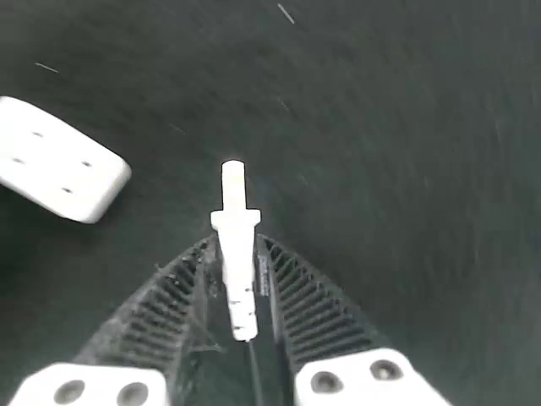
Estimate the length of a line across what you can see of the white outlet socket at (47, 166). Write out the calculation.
Real size ≈ 3.0 cm
Endpoints: (29, 199), (71, 127)
Size in pixels = √((71 − 29)² + (199 − 127)²) = 83 px
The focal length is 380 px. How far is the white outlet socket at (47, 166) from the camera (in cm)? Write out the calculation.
Distance from the camera = focal length × real size / size in pixels = 380 × 3.0 / 83 = 13.7 cm
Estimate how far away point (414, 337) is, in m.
0.192
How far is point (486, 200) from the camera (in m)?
0.205
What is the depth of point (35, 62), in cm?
16.1
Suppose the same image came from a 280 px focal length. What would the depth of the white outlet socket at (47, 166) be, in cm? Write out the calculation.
Distance from the camera = focal length × real size / size in pixels = 280 × 3.0 / 83 = 10.1 cm
